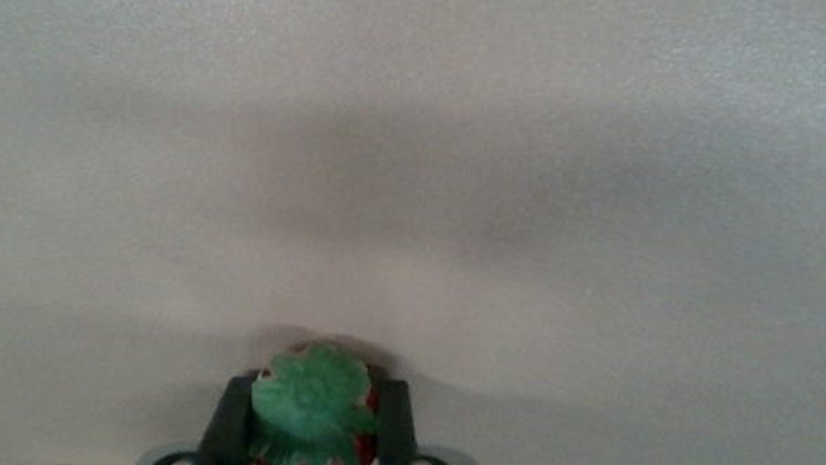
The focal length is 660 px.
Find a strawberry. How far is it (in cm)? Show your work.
Position in the image: (313, 399)
Edge pixels: (254, 418), (376, 422)
Apparent span = sqrt((376 - 254)^2 + (422 - 418)^2) = 122 px
Real span ≈ 2.6 cm
Depth = focal length * real span / apparent span = 660 * 2.6 / 122 = 14.1 cm
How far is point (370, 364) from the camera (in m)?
0.159
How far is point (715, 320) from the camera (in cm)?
15.6
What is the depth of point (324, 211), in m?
0.151
